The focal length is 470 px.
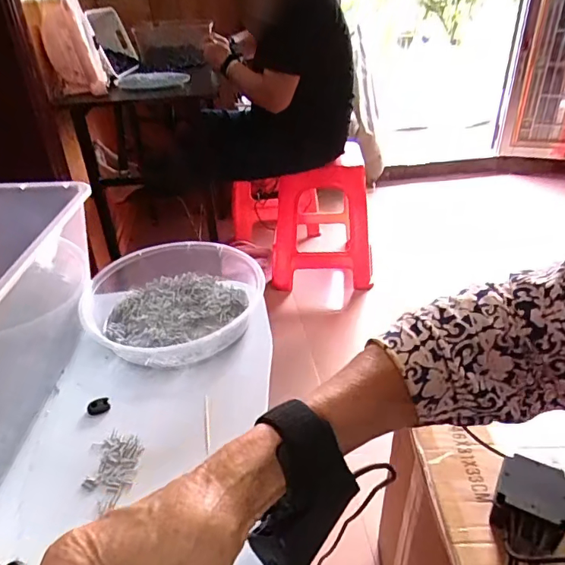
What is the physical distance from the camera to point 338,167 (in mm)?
1795

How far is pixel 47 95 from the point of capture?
4.395ft

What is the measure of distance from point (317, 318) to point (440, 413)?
61.49 inches

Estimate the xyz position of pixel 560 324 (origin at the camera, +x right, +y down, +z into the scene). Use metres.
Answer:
(0.166, 0.025, 0.284)

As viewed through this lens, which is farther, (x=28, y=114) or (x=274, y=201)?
(x=274, y=201)

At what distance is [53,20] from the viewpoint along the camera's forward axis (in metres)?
1.334

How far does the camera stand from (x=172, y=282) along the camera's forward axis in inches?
22.47

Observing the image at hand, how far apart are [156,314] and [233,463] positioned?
318 mm

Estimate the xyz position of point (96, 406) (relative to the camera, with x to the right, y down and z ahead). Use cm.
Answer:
(-16.2, 10.8, 41.5)

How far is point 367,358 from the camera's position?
28.8cm

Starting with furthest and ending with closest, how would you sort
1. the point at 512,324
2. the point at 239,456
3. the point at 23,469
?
the point at 23,469 > the point at 512,324 > the point at 239,456

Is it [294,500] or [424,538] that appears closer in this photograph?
[294,500]

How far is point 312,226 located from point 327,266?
1.635 feet

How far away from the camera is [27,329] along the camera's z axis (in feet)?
1.465

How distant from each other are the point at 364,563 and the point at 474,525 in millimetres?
487

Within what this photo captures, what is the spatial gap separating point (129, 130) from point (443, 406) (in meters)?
1.940

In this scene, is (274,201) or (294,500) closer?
(294,500)

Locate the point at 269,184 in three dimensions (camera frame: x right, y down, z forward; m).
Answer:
(-0.059, -0.463, 2.254)

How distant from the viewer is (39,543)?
32.0cm

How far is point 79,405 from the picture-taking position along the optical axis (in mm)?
423

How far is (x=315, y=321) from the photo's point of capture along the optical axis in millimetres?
1855

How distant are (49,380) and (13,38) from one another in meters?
1.140

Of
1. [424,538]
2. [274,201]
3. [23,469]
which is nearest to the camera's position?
[23,469]
